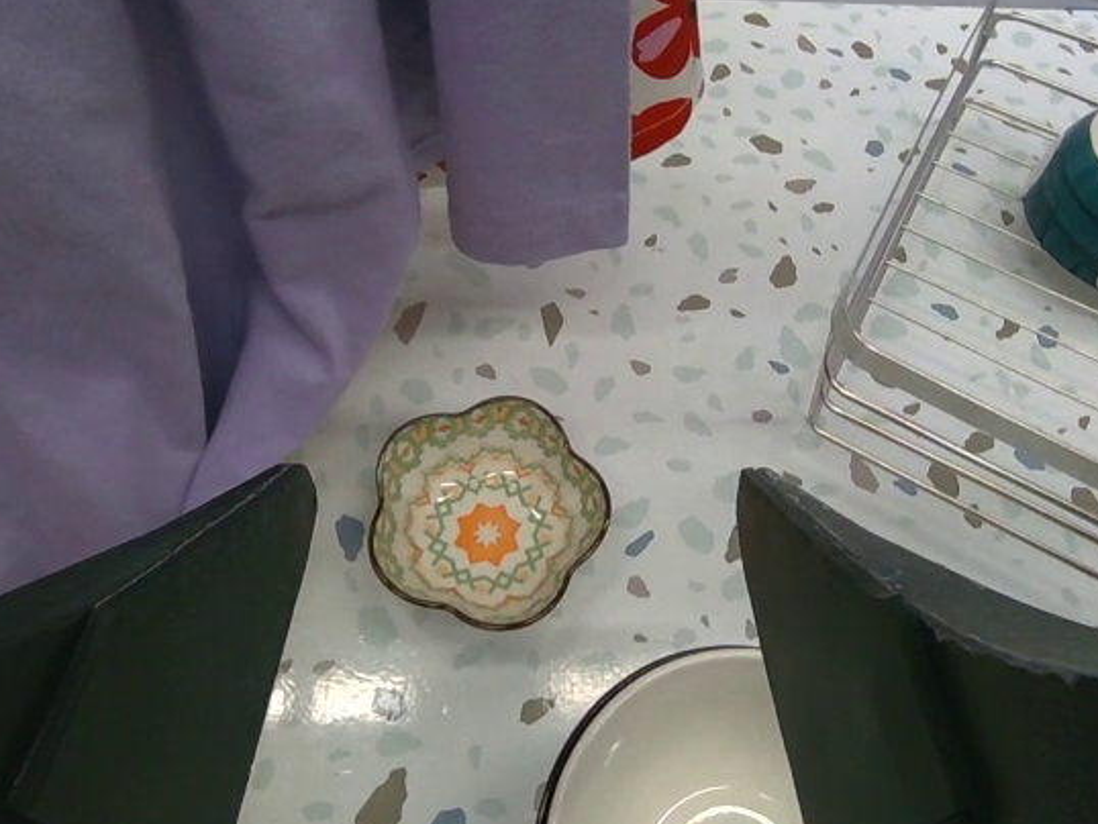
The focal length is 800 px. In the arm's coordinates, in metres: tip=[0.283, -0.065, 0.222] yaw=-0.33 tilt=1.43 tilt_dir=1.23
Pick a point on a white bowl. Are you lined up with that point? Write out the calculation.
White bowl: pixel (680, 755)
Spot straight below the gripper: (518, 700)
Gap right in the picture ≈ 0.052 m
Gap up in the picture ≈ -0.029 m
Picture right, in the arm's axes = (cos(yaw), sin(yaw)) = (cos(-0.33), sin(-0.33)) = (0.946, -0.324)
Picture up, in the arm's axes = (-sin(yaw), cos(yaw)) = (0.324, 0.946)
Move = gap right × picture right + gap up × picture up = 0.052 × (0.946, -0.324) + (-0.029) × (0.324, 0.946) = (0.040, -0.044) m
New position = tip + move = (0.283, -0.065) + (0.040, -0.044) = (0.323, -0.109) m
Distance to move = √(0.040² + (-0.044)²) = 0.059 m
Lined up (within 0.02 m)? 0.059 ≥ 0.02, so no
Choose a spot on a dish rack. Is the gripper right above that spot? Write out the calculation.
Dish rack: pixel (1015, 394)
Spot straight below the gripper: (518, 700)
Gap right in the picture ≈ 0.257 m
Gap up in the picture ≈ 0.150 m
Picture right, in the arm's axes = (cos(yaw), sin(yaw)) = (cos(-0.33), sin(-0.33)) = (0.946, -0.324)
Picture up, in the arm's axes = (-sin(yaw), cos(yaw)) = (0.324, 0.946)
Move = gap right × picture right + gap up × picture up = 0.257 × (0.946, -0.324) + 0.150 × (0.324, 0.946) = (0.292, 0.059) m
New position = tip + move = (0.283, -0.065) + (0.292, 0.059) = (0.575, -0.006) m
Distance to move = √(0.292² + 0.059²) = 0.298 m
Lined up (within 0.02 m)? 0.298 ≥ 0.02, so no
